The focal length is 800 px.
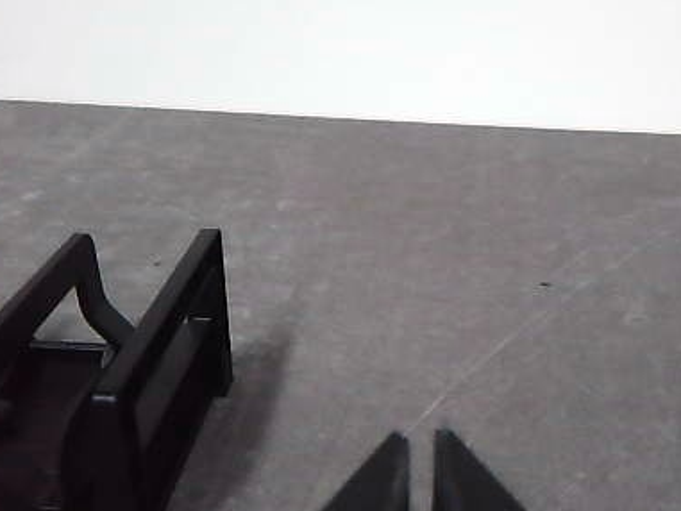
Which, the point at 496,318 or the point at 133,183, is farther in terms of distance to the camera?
the point at 133,183

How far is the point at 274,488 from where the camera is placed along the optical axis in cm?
31.7

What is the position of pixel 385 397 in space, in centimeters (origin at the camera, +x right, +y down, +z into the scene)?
(2.0, 6.5, 36.7)

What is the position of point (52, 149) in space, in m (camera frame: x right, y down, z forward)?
(-0.221, -0.082, 0.653)

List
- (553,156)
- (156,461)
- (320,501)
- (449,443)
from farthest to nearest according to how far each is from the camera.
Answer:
1. (553,156)
2. (320,501)
3. (156,461)
4. (449,443)

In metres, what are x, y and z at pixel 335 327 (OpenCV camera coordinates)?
(-0.003, 0.038, 0.420)

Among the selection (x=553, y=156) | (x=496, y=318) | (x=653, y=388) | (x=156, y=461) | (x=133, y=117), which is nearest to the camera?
(x=156, y=461)

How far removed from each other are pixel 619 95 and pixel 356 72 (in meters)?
0.237

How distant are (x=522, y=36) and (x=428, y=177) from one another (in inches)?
7.14

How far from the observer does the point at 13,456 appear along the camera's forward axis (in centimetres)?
28.0

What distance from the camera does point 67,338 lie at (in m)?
0.416

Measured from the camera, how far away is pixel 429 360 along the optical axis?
393mm

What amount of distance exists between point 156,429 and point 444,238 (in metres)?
0.277

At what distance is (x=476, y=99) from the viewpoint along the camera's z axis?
72.2 centimetres

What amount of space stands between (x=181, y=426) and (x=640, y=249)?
0.320 metres

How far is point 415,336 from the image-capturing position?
1.351 ft

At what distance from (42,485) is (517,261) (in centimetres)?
30.0

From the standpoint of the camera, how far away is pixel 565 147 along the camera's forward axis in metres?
0.675

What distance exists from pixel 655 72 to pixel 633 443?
459 millimetres

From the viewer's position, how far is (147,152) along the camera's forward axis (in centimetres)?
65.2

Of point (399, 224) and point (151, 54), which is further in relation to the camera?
point (151, 54)

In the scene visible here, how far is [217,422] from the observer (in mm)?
353

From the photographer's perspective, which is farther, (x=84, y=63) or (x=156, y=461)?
(x=84, y=63)
